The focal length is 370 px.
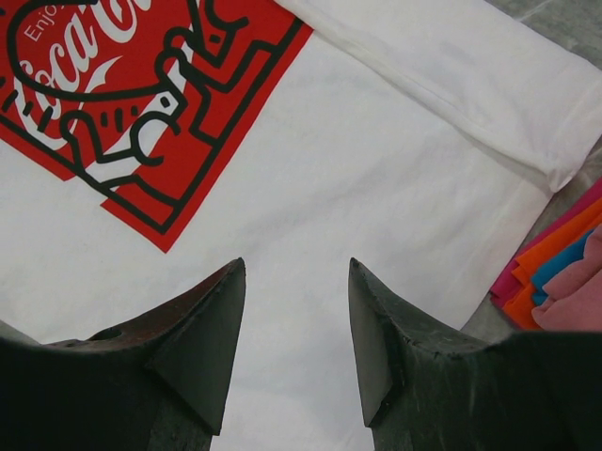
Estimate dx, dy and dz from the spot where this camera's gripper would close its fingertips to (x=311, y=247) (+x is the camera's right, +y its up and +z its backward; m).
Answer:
(0.008, 0.000, -0.134)

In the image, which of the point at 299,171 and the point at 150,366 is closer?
the point at 150,366

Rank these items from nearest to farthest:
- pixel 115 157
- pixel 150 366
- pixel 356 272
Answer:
pixel 150 366 < pixel 356 272 < pixel 115 157

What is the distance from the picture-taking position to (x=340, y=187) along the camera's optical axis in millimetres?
280

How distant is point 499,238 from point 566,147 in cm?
7.8

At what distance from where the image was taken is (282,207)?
11.16 inches

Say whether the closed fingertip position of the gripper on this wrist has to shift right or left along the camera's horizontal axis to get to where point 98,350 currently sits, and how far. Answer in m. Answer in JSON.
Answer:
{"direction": "left", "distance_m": 0.029}

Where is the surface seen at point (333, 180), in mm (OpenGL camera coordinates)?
(19, 32, -281)

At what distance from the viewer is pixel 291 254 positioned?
0.284 metres

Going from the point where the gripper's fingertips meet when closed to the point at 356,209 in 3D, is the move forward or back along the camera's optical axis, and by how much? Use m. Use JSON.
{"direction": "forward", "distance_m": 0.131}

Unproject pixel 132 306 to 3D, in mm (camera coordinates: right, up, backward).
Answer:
(-140, -66, -292)

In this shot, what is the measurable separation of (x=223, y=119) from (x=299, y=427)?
24.7 centimetres

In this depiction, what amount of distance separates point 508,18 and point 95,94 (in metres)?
0.323

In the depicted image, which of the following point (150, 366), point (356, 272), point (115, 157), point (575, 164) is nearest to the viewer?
point (150, 366)

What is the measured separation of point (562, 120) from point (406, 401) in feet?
0.921

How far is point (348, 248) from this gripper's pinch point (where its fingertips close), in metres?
0.137

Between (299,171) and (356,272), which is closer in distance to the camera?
(356,272)

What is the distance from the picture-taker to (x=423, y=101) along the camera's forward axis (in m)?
0.275

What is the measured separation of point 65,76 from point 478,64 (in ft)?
1.053

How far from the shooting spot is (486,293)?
0.905ft

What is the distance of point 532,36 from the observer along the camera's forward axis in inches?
10.70

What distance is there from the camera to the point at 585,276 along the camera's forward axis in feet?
0.667

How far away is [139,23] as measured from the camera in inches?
11.33

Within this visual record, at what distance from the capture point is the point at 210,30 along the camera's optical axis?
285mm

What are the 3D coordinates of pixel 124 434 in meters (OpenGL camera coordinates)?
(-0.031, -0.035, -0.061)

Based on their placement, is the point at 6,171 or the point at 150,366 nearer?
the point at 150,366

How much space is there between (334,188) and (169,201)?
0.129m
